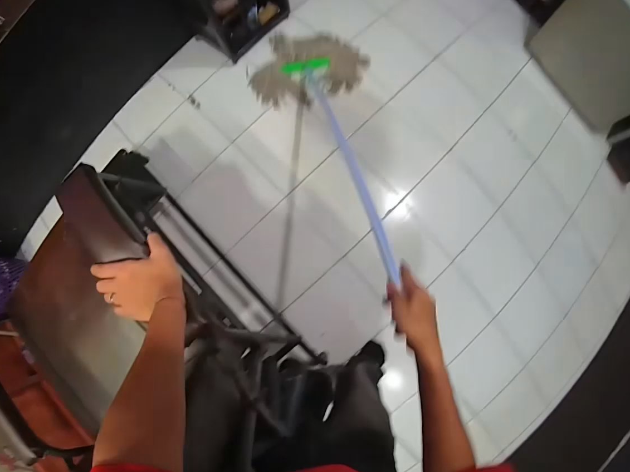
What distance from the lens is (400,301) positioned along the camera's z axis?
0.464 m

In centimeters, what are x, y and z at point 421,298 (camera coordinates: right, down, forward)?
(15.1, 8.4, 45.7)

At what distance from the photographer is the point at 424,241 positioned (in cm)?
116.1

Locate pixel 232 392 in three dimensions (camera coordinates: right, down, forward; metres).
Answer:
(-0.118, 0.236, 0.465)

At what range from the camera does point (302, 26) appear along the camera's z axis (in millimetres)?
1282

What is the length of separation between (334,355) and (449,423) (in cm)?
91.8

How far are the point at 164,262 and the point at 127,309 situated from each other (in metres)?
0.086

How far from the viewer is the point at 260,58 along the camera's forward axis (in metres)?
1.284

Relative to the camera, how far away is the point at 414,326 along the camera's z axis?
42.3 cm

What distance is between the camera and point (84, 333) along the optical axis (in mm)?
604

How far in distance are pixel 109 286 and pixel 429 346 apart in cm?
43.4

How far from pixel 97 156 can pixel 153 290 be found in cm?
123.8

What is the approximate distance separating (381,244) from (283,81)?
95.5cm

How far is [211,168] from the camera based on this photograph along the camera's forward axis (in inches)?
50.04

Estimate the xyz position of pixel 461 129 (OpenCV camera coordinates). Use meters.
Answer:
(0.707, -0.497, 1.454)

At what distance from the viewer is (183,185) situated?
4.135 feet

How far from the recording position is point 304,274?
124.9cm
